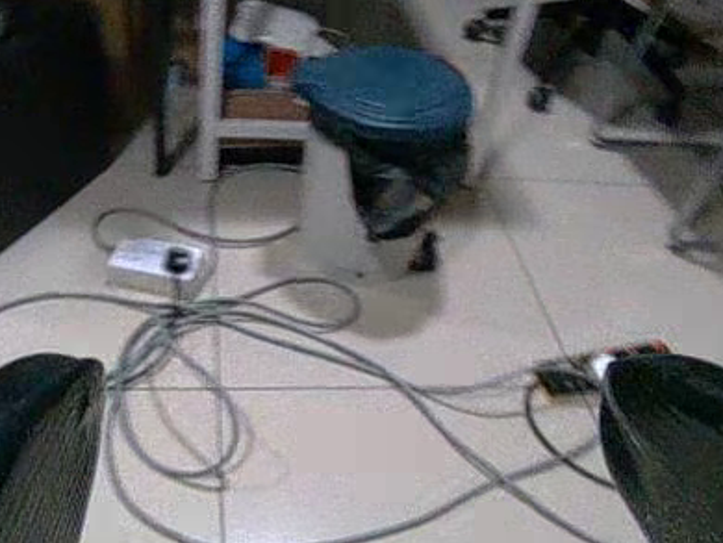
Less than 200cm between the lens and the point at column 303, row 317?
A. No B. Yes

B

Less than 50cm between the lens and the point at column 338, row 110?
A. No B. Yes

A

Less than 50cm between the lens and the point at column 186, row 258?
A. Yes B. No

B

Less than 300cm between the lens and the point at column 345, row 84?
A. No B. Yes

B

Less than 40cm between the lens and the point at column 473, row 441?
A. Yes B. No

B

